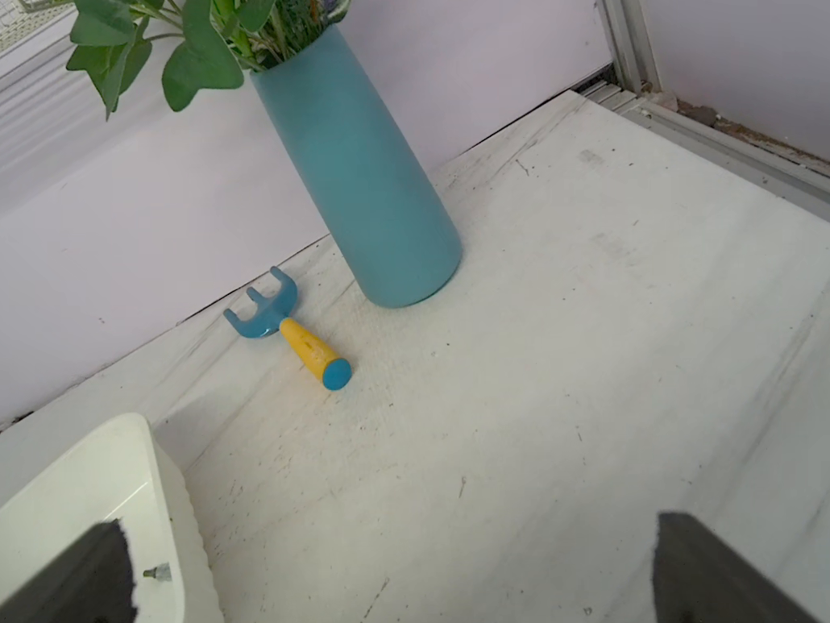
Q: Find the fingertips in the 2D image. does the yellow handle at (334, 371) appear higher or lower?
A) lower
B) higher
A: B
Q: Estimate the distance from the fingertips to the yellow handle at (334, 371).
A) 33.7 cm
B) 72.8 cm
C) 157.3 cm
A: A
